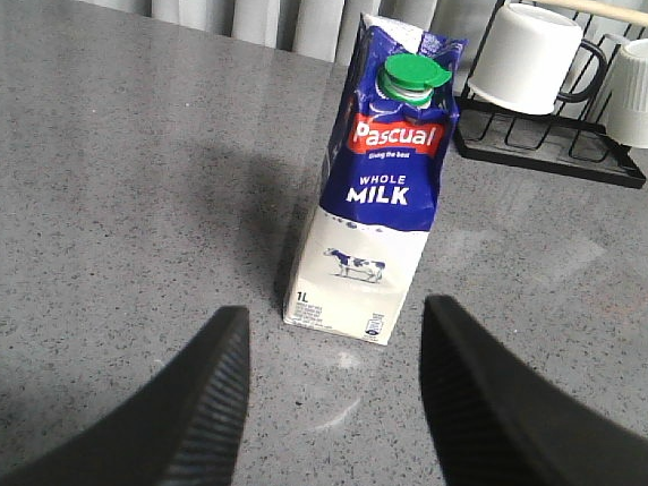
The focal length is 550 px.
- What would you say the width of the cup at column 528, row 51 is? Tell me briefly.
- The width across the cup at column 528, row 51 works out to 131 millimeters.
